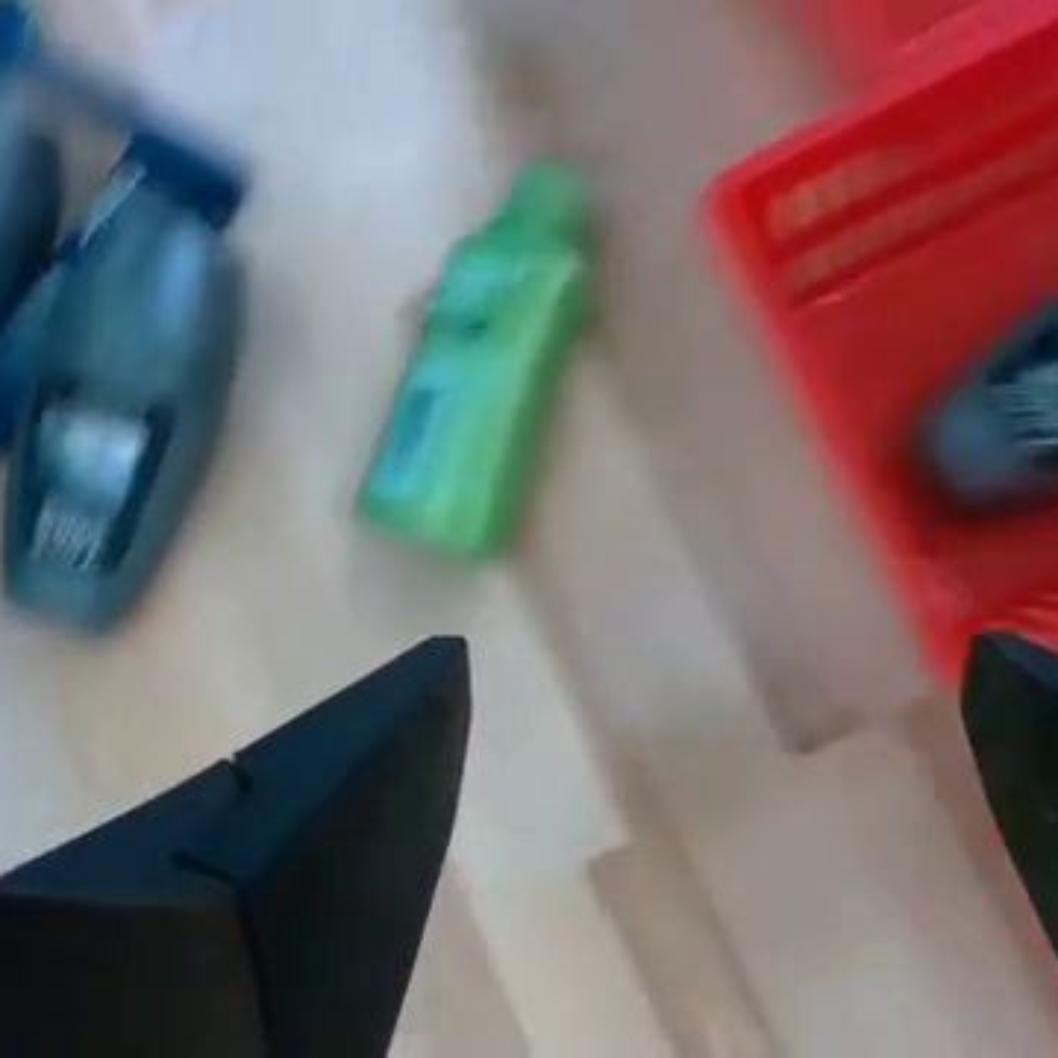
(1) How far is the loose green bottle at [474, 412] away from the red basket at [891, 204]?
Solution: 10.7 cm.
(2) From the camera, how far is the red basket at [891, 204]?
Solution: 21.7 cm.
(3) Can the hand, opened 1 cm, get around the loose green bottle at [474, 412]?
Solution: No.
(4) From end to end, how long is the loose green bottle at [474, 412]?
Solution: 10.0 cm.
